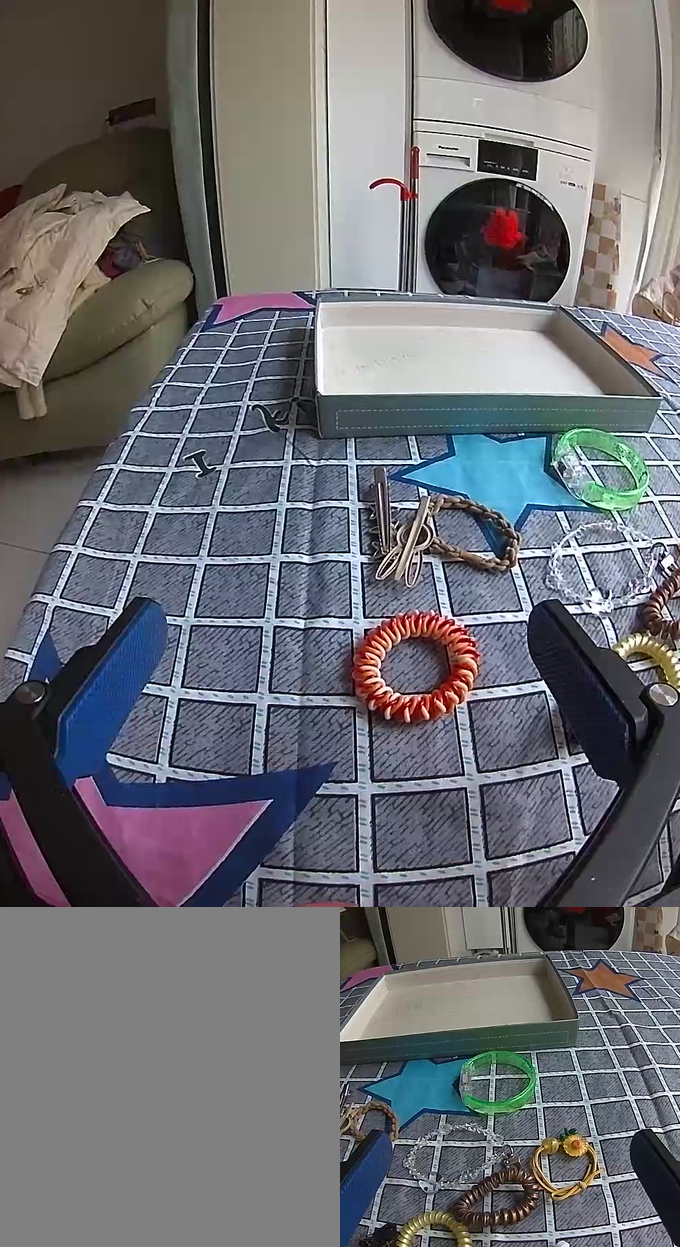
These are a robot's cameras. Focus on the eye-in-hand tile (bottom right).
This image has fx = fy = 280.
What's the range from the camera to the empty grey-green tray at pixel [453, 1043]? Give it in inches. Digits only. 12
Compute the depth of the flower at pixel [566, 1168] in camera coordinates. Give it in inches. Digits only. 8
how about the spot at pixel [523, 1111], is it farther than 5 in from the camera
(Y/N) Y
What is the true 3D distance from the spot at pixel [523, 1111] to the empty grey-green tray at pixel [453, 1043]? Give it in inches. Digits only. 4
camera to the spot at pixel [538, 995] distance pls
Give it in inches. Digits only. 16
